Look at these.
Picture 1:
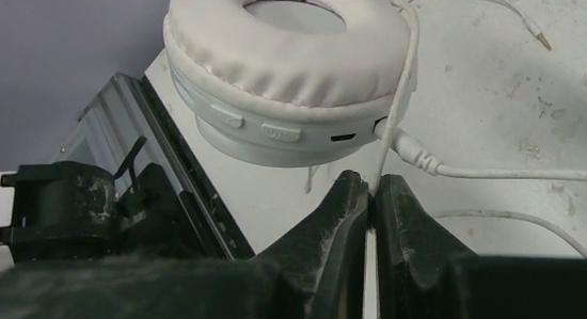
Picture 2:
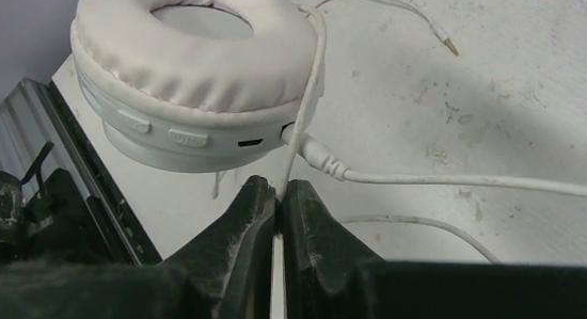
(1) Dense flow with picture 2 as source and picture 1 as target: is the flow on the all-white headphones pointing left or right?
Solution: Right.
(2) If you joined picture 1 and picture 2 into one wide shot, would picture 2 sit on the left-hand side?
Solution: No.
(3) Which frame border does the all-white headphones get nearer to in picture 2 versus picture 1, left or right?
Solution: Left.
